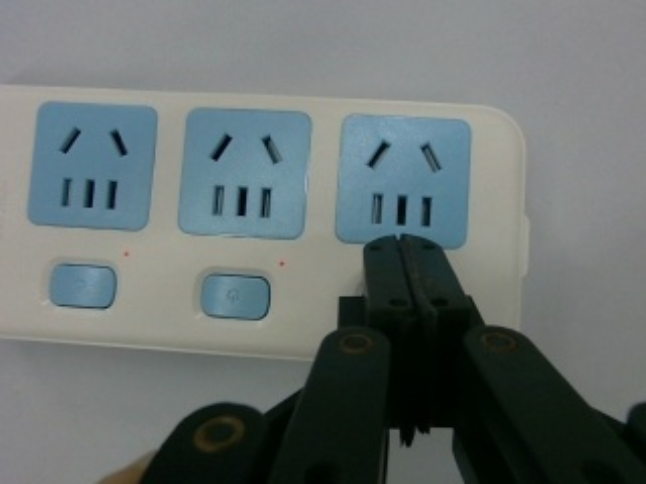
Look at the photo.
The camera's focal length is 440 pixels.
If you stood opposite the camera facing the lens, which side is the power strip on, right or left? right
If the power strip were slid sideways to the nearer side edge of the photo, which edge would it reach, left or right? left
